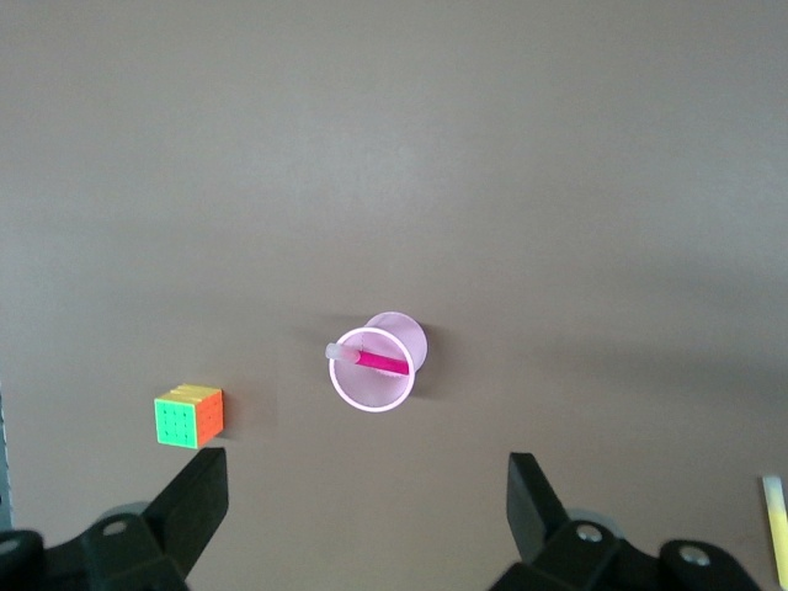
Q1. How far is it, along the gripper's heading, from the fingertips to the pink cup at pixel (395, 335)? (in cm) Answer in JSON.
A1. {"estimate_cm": 31.8}

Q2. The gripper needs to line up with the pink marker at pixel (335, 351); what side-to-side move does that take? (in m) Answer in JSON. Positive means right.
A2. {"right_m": -0.052}

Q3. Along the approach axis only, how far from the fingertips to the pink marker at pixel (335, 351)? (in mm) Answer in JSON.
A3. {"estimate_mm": 315}

